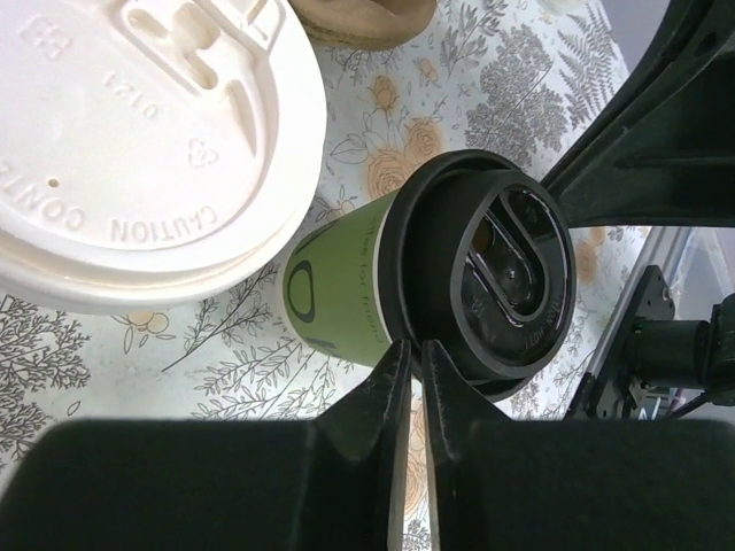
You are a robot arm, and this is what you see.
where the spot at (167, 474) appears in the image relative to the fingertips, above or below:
below
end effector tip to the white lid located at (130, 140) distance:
9.0 centimeters
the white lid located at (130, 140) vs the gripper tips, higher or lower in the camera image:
higher
